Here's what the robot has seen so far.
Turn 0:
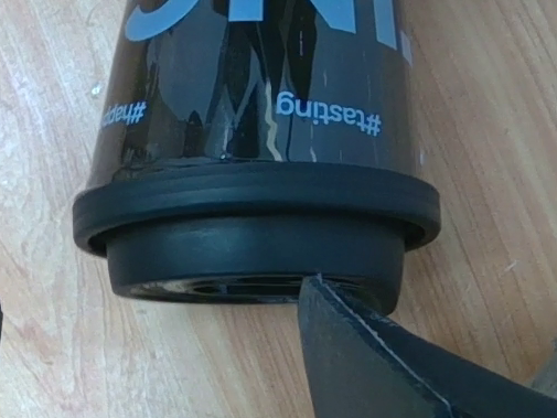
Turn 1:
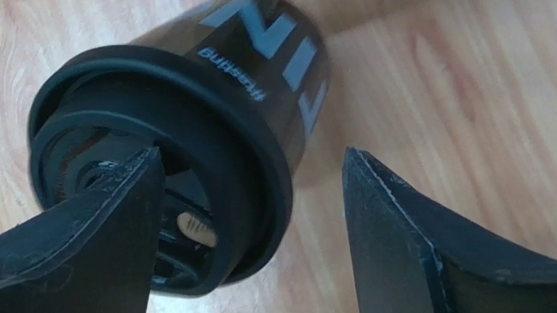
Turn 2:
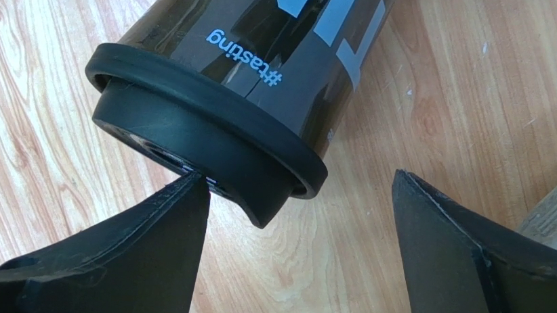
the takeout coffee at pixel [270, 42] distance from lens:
12.5 cm
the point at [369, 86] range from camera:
20.7 cm
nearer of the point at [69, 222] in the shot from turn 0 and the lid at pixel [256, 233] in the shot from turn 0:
the lid at pixel [256, 233] in the shot from turn 0
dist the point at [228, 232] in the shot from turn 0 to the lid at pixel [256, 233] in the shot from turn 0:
0.6 cm
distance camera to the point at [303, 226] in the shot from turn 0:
14.8 cm
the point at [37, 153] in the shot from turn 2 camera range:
23.3 cm
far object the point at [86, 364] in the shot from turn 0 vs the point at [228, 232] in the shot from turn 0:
the point at [86, 364] in the shot from turn 0
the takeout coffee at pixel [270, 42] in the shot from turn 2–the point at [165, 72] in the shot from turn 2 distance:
3.1 cm
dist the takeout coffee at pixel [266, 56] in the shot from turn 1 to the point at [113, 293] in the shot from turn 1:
9.8 cm
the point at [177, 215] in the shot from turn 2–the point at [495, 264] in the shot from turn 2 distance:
7.7 cm
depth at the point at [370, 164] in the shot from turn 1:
13.1 cm
